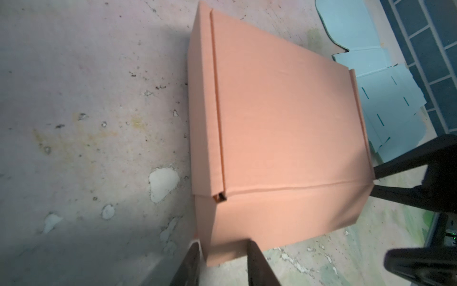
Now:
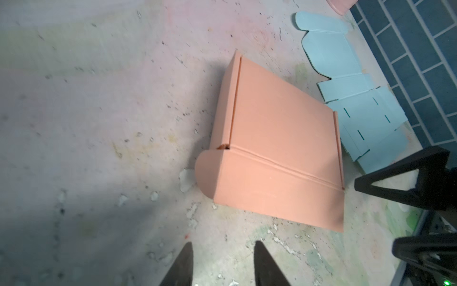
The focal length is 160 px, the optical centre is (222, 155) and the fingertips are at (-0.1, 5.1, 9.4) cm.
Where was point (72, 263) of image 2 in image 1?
out of view
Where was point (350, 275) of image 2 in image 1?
out of view
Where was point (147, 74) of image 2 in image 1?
[97, 24]
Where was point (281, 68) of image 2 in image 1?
[291, 33]
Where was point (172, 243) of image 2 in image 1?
[137, 281]
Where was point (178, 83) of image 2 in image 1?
[148, 40]
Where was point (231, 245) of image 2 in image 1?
[226, 271]
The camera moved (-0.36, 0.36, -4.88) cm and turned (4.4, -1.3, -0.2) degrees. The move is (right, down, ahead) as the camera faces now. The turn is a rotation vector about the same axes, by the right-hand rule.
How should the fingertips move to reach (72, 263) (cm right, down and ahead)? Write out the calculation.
Match in image 1: out of view, so can't triangulate
Depth by eye ≈ 10.7 cm
Right of the camera ≈ -10.1 cm
Down from the camera ≈ 6.7 cm
Offset = (right, down, depth) - fingertips = (-10.1, 6.7, 10.7) - (-0.1, 5.1, 9.4) = (-10.0, 1.6, 1.3) cm
Between the fingers? no
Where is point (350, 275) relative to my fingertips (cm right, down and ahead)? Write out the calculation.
Match in image 1: out of view, so can't triangulate
Depth by eye ≈ 20.9 cm
Right of the camera ≈ 16.9 cm
Down from the camera ≈ 14.5 cm
Offset = (right, down, depth) - fingertips = (16.9, 14.5, 20.9) - (-0.1, 5.1, 9.4) = (17.0, 9.4, 11.5) cm
Between the fingers? no
